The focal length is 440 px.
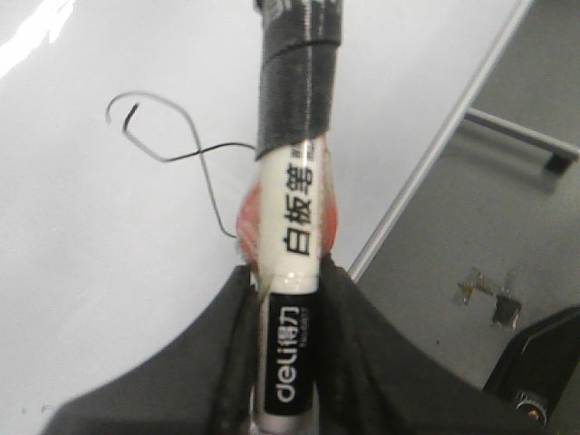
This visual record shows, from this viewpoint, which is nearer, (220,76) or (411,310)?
(220,76)

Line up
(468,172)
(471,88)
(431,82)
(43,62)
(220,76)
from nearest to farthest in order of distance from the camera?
(43,62) → (220,76) → (431,82) → (471,88) → (468,172)

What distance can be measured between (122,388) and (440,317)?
1112 mm

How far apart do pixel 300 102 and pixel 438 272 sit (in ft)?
3.644

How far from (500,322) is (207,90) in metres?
0.979

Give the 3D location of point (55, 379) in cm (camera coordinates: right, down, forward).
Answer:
(-15.4, 11.9, 29.3)

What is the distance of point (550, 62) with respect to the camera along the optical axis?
1369mm

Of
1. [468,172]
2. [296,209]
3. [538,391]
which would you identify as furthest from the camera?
[468,172]

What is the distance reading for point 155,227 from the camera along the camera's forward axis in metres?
0.315

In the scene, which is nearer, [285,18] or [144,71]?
[285,18]

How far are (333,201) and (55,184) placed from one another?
21.9 centimetres

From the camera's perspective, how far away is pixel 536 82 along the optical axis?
53.20 inches

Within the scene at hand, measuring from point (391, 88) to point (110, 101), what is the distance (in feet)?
0.820

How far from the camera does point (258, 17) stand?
0.335m

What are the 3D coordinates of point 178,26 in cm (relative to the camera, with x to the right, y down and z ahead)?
(-7.7, -11.6, 30.5)

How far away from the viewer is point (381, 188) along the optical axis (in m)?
0.435

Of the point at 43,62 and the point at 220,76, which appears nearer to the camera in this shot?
the point at 43,62

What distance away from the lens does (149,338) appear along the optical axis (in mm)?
326

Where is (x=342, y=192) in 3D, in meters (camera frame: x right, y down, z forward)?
(0.047, -0.004, 0.405)

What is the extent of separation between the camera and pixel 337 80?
0.380m

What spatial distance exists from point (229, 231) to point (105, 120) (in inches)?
4.77

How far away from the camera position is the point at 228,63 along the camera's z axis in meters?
0.328

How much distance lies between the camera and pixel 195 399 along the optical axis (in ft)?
0.198
